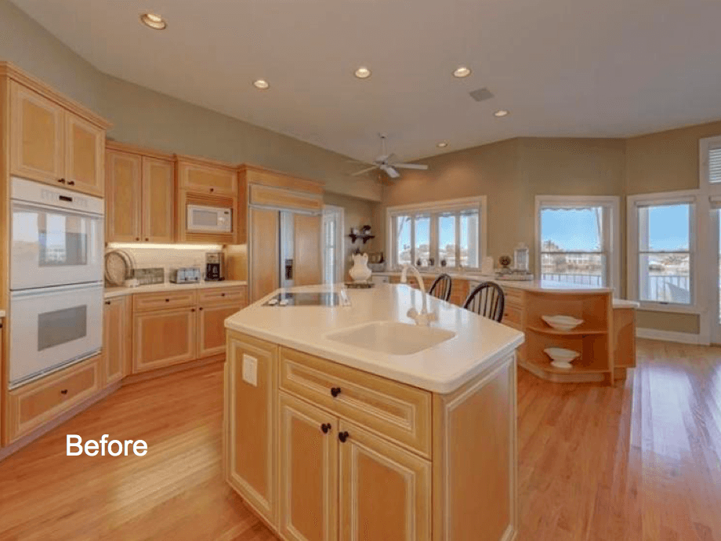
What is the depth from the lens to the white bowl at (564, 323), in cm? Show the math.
Edges: (542, 320), (583, 320)
True size across the view ≈ 38.4 cm
Apparent size = 583 - 542 = 41 px
Focal length ≈ 350 px
Depth = focal length * true size / apparent size = 350 * 38.4 / 41 = 327.8 cm
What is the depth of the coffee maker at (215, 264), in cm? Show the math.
Edges: (213, 252), (214, 281)
True size across the view ≈ 35.3 cm
Apparent size = sqrt((214 - 213)^2 + (281 - 252)^2) = 29 px
Depth = focal length * true size / apparent size = 350 * 35.3 / 29 = 426.0 cm
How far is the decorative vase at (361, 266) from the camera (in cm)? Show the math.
Edges: (360, 253), (360, 283)
True size across the view ≈ 26.5 cm
Apparent size = 283 - 253 = 30 px
Depth = focal length * true size / apparent size = 350 * 26.5 / 30 = 309.2 cm
